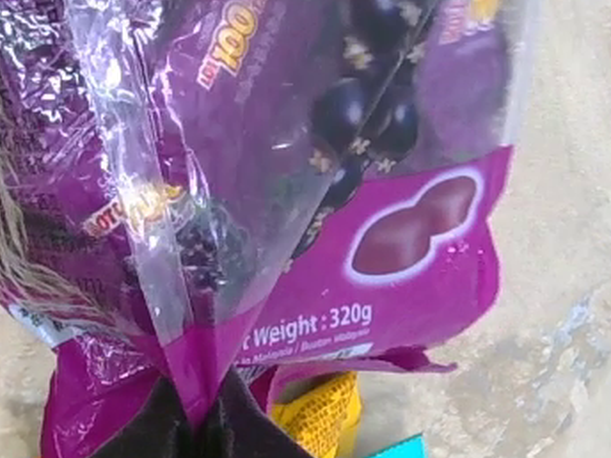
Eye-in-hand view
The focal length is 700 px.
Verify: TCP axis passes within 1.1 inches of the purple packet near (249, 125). no
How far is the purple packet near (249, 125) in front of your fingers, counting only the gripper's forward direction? In the gripper's forward direction, the gap from the tips to the purple packet near (249, 125) measures 0.5 centimeters.
